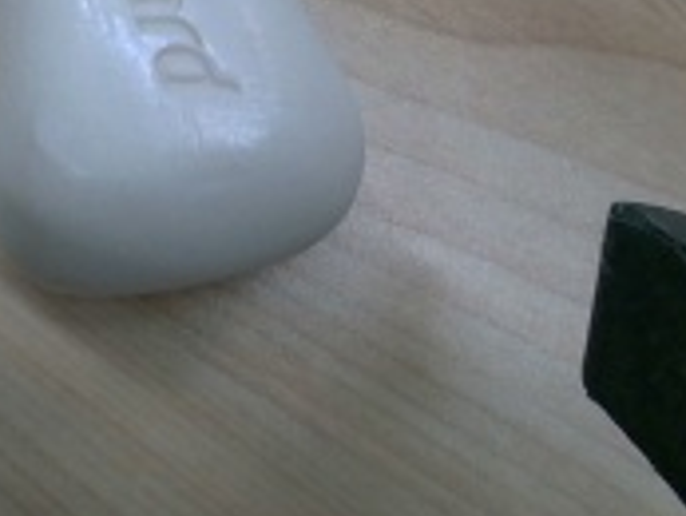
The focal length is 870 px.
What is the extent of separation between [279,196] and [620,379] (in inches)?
1.65

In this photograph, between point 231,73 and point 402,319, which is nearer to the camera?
point 231,73

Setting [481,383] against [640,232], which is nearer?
[640,232]

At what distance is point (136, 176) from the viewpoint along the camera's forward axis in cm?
9.8

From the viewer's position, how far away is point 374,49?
0.445 feet

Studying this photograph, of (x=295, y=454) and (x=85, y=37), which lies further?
(x=295, y=454)

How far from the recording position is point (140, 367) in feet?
0.41

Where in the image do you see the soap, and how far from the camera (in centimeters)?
[140, 5], 9.8 centimeters

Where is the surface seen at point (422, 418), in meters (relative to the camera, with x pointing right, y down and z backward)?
(0.011, 0.023, -0.133)

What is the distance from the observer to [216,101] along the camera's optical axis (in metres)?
0.10

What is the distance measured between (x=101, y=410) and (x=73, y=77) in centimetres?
5.1

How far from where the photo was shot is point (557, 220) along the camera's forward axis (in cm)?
13.9

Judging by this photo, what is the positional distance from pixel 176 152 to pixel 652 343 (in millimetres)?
53

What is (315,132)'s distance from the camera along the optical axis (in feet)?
0.35

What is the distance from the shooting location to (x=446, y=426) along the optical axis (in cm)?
13.4

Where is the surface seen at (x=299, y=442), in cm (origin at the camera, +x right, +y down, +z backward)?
(-0.7, 2.7, -12.9)

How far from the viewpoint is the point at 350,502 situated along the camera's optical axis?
13.0cm
